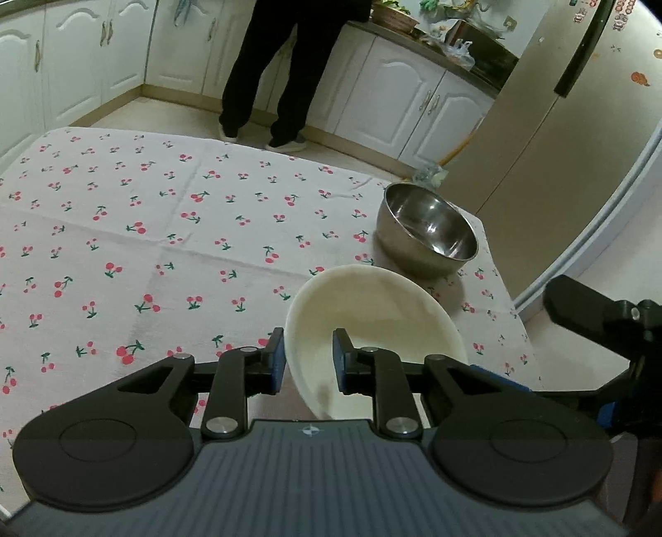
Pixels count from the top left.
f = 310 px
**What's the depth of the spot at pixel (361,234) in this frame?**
25.1 cm

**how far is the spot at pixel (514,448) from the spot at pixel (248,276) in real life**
16.9 cm

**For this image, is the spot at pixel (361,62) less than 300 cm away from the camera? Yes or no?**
yes

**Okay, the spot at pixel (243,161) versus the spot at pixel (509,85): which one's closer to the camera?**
the spot at pixel (243,161)

